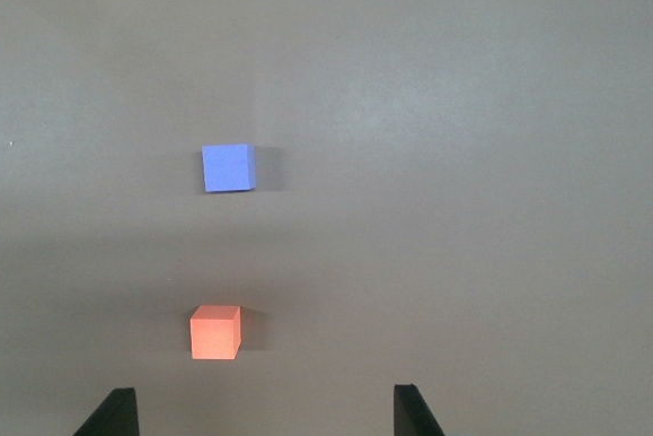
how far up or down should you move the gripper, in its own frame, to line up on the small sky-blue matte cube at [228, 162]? up: 106 millimeters
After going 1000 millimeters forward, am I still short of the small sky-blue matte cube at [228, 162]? nope
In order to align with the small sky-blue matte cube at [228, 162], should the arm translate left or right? left
